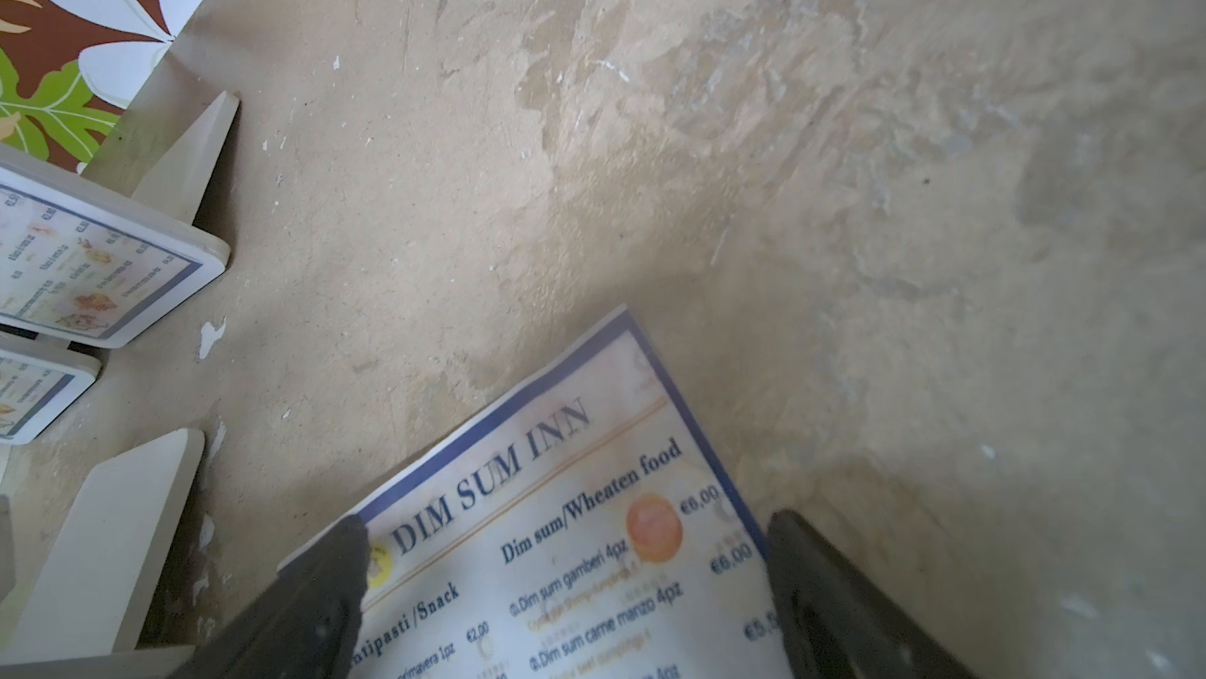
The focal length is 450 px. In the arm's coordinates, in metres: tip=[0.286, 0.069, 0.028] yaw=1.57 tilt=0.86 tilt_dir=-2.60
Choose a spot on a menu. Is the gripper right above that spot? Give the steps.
Menu: at (566, 539)
Where the gripper would land: (620, 516)
Error right in the image ≈ -0.015 m
Error up in the image ≈ -0.007 m
Image right, in the arm's axes = (cos(yaw), sin(yaw)) = (cos(1.57), sin(1.57)) = (0.001, 1.000)
Image up, in the arm's axes = (-sin(yaw), cos(yaw)) = (-1.000, 0.001)
Move = error right × image right + error up × image up = -0.015 × (0.001, 1.000) + (-0.007) × (-1.000, 0.001) = (0.007, -0.015) m
Goal = tip + move = (0.286, 0.069) + (0.007, -0.015) = (0.293, 0.054) m
Distance to move = √(0.007² + (-0.015)²) = 0.017 m
Lined up (within 0.02 m)? 0.017 < 0.02, so yes
